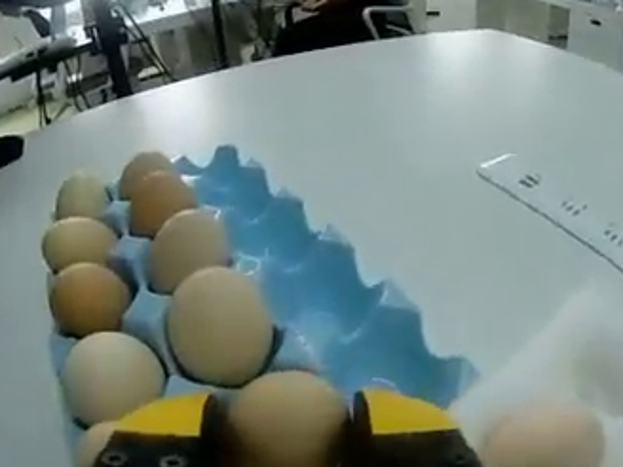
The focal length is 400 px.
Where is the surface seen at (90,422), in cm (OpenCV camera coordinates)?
(-7.4, 6.6, 11.0)

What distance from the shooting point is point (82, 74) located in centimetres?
178.1

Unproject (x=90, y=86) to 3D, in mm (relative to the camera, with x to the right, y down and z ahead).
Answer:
(-1131, -746, 1718)

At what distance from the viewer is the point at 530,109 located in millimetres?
397

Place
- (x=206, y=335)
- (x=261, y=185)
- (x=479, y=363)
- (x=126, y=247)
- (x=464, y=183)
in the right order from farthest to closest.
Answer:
(x=464, y=183) > (x=261, y=185) > (x=126, y=247) > (x=479, y=363) > (x=206, y=335)

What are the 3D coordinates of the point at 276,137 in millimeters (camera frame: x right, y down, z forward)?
(-32, -89, 363)

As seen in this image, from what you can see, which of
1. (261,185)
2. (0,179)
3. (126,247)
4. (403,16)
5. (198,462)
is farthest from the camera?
(403,16)

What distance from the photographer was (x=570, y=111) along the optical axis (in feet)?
1.294

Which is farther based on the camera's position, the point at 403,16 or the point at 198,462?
the point at 403,16

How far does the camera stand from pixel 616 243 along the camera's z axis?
0.703 feet

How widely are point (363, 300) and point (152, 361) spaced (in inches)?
3.55

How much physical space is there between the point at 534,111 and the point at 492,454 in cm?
41.0

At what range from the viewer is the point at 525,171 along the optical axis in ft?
0.949

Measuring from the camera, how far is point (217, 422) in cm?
10.1

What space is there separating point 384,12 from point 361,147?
5.704ft

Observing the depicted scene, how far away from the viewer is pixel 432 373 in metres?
0.141

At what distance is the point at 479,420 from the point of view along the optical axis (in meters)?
0.113

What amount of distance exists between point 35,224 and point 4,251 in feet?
0.122

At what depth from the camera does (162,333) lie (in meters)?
0.145

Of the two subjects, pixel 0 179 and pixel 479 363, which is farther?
pixel 0 179

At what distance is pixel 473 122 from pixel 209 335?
34.3 centimetres

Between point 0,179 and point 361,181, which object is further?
point 0,179
